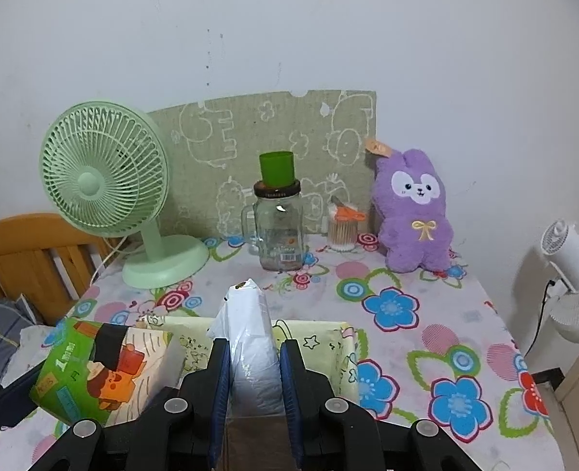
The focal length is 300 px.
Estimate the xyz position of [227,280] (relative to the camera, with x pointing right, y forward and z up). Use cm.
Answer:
(-10.1, 47.4, -7.3)

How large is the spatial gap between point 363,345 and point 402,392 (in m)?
0.081

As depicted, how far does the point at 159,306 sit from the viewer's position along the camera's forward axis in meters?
0.417

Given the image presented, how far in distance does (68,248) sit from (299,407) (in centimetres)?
78.9

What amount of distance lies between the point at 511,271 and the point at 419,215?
434 mm

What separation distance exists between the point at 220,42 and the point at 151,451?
0.579 m

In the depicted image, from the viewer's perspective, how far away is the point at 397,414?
0.800 feet

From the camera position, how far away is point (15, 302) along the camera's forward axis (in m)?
0.673

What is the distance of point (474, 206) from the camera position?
0.564m

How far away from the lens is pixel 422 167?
491mm

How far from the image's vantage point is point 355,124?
51.6cm

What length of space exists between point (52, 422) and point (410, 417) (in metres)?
0.406

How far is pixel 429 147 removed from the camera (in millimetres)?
523

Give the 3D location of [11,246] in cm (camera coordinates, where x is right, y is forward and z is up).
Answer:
(-84.7, 61.8, 0.0)

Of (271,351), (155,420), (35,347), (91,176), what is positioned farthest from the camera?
(35,347)

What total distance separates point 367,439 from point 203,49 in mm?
589

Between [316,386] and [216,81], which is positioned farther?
[216,81]

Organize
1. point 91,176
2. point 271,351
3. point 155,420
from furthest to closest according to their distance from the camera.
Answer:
1. point 91,176
2. point 271,351
3. point 155,420

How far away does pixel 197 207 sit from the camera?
601mm

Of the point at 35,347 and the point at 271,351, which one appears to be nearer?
the point at 271,351

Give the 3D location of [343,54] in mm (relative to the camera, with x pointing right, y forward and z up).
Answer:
(104, 459, 325)

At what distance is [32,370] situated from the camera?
9.4cm

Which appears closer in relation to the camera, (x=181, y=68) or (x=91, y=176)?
(x=91, y=176)
